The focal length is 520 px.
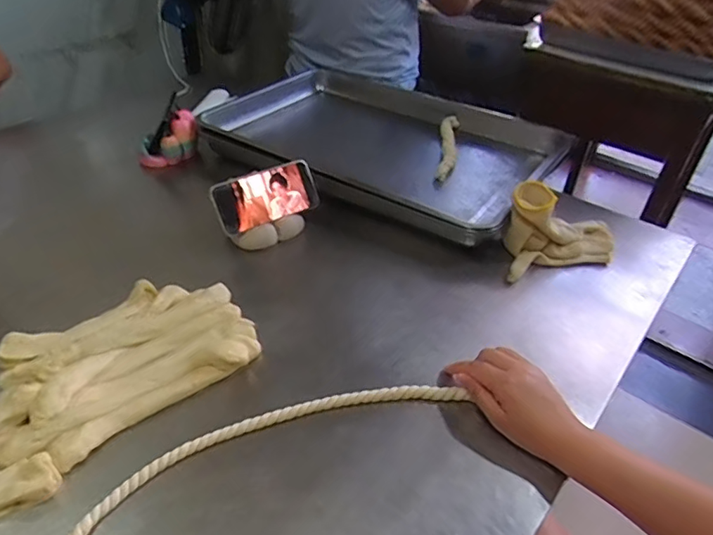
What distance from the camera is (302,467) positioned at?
0.471 metres

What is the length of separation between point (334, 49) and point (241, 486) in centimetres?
119.2

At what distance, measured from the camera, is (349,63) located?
4.509ft

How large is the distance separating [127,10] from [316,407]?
1.722 m

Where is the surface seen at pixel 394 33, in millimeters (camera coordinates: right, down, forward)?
(103, -627, 1387)

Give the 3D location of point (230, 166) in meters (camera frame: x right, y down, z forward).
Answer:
(-0.238, -0.191, 0.981)

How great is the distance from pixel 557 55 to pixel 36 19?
4.824ft

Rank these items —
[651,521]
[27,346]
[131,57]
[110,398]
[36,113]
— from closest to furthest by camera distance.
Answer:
[651,521], [110,398], [27,346], [36,113], [131,57]

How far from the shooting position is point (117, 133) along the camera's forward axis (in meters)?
1.812

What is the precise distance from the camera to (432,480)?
18.56 inches

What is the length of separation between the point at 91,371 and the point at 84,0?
5.064 feet

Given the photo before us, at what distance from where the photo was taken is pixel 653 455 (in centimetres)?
138.2

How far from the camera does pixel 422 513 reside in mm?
449

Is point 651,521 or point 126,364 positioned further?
point 126,364

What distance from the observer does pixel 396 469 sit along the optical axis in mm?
477

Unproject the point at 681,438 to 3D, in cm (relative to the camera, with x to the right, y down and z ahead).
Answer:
(85.2, 44.9, 135.6)

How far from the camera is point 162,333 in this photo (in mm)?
579

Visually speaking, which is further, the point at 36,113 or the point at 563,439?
the point at 36,113

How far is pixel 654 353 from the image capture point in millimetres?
1590

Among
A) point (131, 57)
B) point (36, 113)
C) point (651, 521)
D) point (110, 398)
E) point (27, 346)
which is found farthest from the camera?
point (131, 57)

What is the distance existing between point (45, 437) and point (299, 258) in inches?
15.18

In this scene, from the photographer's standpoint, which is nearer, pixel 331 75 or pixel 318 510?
pixel 318 510

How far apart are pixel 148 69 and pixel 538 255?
1.628m
